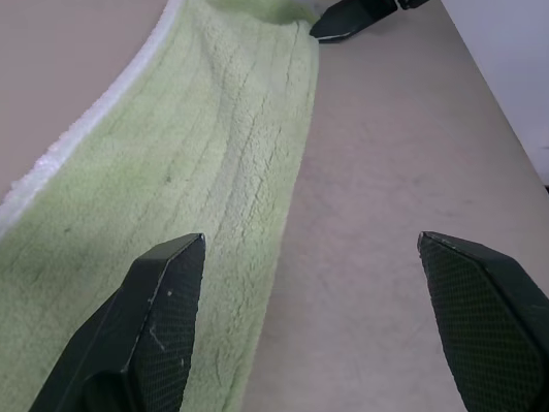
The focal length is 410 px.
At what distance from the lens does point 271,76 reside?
0.259 meters

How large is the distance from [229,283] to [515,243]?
0.164m

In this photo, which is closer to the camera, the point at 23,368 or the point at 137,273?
the point at 137,273

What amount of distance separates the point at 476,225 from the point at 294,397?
144 millimetres

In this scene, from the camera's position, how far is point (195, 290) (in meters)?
0.096

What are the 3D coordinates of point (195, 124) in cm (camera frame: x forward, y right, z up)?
(22.2, -4.3, 4.4)

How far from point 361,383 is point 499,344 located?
0.106 meters

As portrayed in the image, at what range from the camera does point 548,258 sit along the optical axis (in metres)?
0.223

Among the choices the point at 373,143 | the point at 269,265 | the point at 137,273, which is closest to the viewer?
the point at 137,273

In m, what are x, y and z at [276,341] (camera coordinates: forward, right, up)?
(0.165, 0.001, -0.055)

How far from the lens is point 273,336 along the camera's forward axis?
16.6 centimetres

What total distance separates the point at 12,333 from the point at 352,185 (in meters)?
0.171

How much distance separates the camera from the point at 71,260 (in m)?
0.160

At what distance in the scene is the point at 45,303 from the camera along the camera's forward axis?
0.147m

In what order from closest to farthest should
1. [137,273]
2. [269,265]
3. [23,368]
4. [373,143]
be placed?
[137,273]
[23,368]
[269,265]
[373,143]

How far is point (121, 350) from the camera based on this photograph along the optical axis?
60 millimetres

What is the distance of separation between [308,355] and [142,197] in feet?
0.329

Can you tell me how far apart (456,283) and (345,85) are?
0.225 metres

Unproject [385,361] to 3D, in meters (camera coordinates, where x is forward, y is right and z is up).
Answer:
(0.171, 0.047, -0.066)

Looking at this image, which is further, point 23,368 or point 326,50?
point 326,50

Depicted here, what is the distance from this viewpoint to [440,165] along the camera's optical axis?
0.835ft

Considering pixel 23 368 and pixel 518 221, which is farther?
pixel 518 221

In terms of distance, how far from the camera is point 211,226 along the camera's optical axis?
183 millimetres
